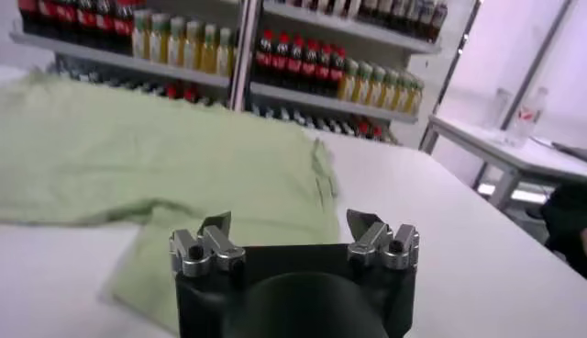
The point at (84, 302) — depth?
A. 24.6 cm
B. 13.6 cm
A

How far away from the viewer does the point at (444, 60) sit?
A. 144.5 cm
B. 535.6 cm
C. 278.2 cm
A

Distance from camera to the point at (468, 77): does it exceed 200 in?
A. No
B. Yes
A

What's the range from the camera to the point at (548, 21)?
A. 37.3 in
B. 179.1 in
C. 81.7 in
C

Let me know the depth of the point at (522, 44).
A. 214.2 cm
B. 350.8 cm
A

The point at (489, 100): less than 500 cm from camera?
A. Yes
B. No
A

